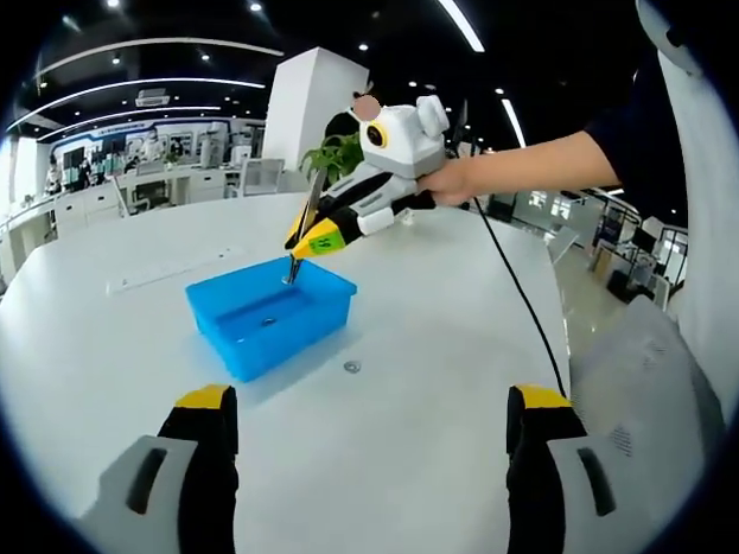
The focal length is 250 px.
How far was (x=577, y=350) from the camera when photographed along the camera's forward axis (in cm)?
158.9

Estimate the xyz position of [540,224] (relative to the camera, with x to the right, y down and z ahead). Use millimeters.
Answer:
(4071, -1249, 4882)

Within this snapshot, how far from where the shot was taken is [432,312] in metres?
0.363

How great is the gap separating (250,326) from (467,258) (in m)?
0.561

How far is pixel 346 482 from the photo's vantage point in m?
0.133

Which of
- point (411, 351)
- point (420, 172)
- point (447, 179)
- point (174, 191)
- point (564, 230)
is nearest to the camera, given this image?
point (420, 172)

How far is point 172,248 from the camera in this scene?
408 millimetres

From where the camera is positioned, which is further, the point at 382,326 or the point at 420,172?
the point at 382,326

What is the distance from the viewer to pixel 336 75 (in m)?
2.569

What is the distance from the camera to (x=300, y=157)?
2.849 m

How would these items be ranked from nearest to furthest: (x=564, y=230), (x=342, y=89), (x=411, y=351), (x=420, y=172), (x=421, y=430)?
(x=421, y=430) < (x=420, y=172) < (x=411, y=351) < (x=564, y=230) < (x=342, y=89)

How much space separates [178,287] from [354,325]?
0.275 m

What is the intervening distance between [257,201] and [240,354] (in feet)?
2.959

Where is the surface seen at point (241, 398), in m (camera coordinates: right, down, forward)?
(-0.112, 0.105, 0.180)

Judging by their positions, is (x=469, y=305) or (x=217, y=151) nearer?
(x=469, y=305)

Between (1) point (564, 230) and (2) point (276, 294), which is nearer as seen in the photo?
(2) point (276, 294)

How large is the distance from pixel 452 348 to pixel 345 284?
0.505 ft

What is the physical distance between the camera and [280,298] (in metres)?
0.328

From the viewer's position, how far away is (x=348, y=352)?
0.262 metres

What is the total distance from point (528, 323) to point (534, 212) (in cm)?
604.1

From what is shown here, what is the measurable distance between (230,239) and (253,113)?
5.658m

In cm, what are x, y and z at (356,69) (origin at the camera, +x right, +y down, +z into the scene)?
(-19.2, -302.9, 272.5)

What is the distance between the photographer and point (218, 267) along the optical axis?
378 mm
